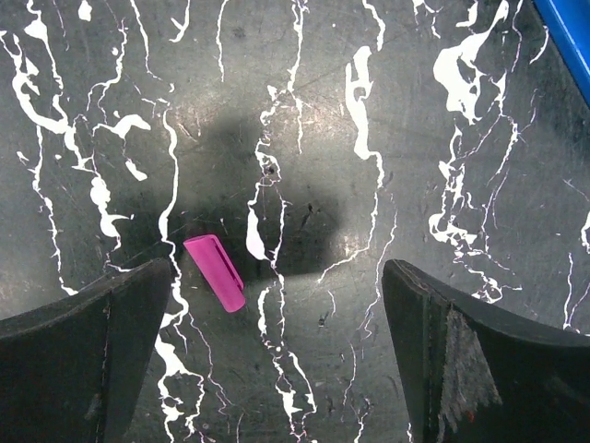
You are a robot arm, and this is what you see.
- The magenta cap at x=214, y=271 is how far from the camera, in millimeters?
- Around 174 mm
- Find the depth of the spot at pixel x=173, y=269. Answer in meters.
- Around 0.180 m
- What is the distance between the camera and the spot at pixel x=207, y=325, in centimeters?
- Around 19.0 cm
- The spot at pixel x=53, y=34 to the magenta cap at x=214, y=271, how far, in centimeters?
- Around 12.2 cm
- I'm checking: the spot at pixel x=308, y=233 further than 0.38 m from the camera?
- No
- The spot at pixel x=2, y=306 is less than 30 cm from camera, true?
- Yes
